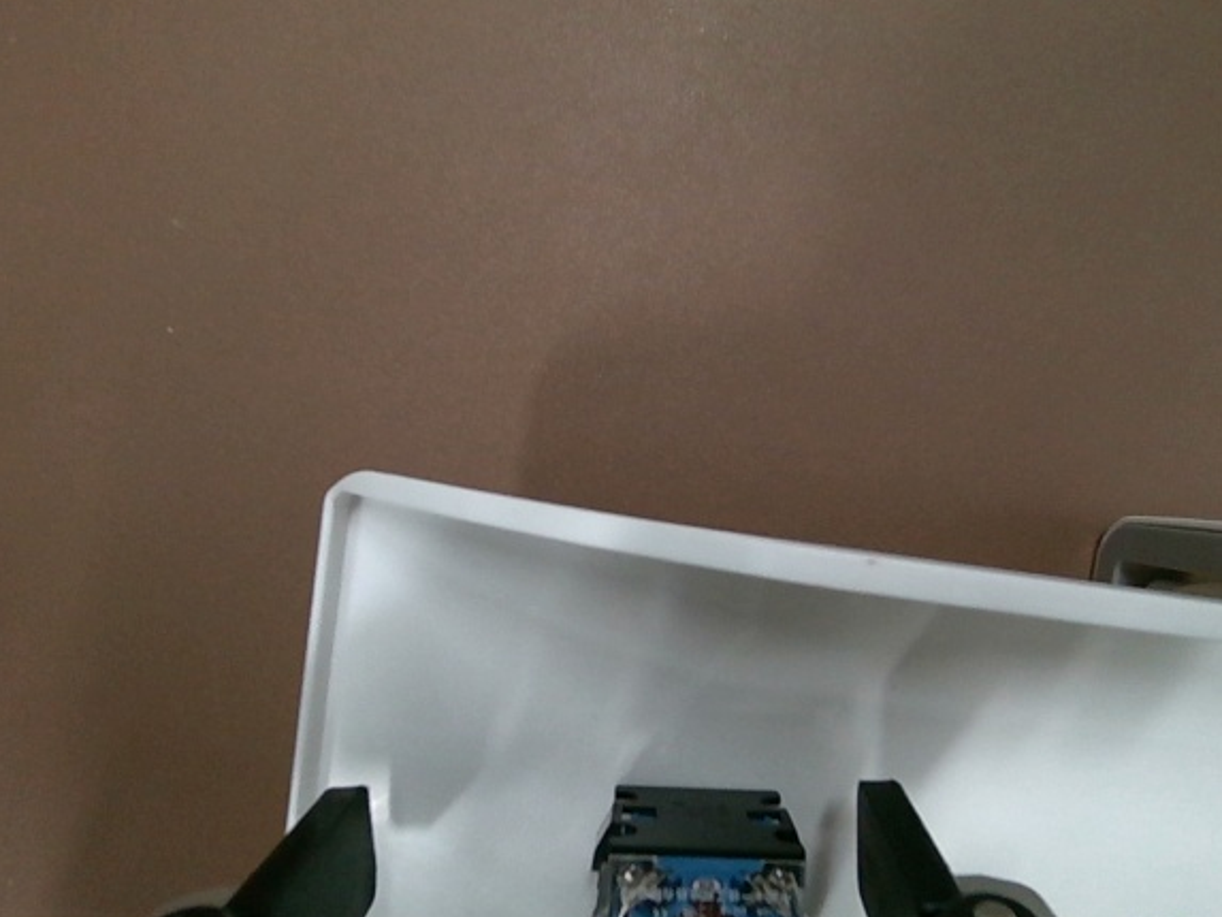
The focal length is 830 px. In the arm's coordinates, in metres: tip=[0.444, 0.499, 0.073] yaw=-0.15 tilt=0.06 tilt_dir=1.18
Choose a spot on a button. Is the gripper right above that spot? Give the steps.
Button: at (702, 892)
Where the gripper would land: (616, 800)
Offset right in the picture ≈ 0.016 m
Offset up in the picture ≈ -0.004 m
Picture right, in the arm's axes = (cos(yaw), sin(yaw)) = (cos(-0.15), sin(-0.15)) = (0.989, -0.149)
Picture up, in the arm's axes = (-sin(yaw), cos(yaw)) = (0.149, 0.989)
Move = offset right × picture right + offset up × picture up = 0.016 × (0.989, -0.149) + (-0.004) × (0.149, 0.989) = (0.015, -0.006) m
Goal = tip + move = (0.444, 0.499) + (0.015, -0.006) = (0.459, 0.493) m
Length of the move = √(0.015² + (-0.006)²) = 0.016 m
Lined up (within 0.02 m)? 0.016 < 0.02, so yes
